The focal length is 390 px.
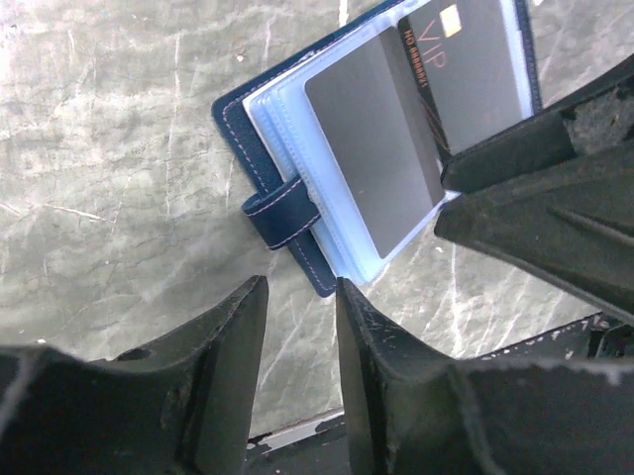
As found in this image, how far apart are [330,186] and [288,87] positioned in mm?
40

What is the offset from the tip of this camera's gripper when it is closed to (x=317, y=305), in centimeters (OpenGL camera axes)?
(-0.1, -1.4, -4.6)

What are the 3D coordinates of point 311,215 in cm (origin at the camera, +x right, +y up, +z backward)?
(-0.2, 1.0, -15.7)

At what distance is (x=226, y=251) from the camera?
165 millimetres

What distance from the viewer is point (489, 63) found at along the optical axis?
18.4cm

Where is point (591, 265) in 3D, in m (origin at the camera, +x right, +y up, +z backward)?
(0.087, -0.008, -0.121)

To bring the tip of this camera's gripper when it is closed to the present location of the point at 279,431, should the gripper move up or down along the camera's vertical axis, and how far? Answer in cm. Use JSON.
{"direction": "down", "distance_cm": 8.6}

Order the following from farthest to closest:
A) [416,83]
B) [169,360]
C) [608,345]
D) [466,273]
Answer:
[608,345] > [466,273] > [416,83] > [169,360]

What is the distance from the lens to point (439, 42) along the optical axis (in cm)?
16.9

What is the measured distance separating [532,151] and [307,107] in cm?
8.8

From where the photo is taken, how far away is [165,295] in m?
0.16

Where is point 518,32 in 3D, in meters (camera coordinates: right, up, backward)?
(0.099, 0.102, -0.187)

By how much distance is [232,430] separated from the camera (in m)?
0.10

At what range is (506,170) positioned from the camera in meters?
0.16

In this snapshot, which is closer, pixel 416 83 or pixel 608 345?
pixel 416 83

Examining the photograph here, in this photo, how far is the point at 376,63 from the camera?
15.4 cm

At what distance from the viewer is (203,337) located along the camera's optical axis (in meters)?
0.09

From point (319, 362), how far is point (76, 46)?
172 millimetres

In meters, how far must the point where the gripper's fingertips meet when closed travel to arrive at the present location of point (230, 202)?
0.05

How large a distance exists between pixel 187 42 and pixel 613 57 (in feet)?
0.86

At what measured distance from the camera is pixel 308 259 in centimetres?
17.6

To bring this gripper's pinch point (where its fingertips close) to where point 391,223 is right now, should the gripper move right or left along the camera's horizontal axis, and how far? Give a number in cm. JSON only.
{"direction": "right", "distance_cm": 3.3}

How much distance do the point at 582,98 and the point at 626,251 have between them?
0.06 meters

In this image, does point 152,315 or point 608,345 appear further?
point 608,345

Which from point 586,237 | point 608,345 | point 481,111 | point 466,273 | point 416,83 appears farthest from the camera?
point 608,345
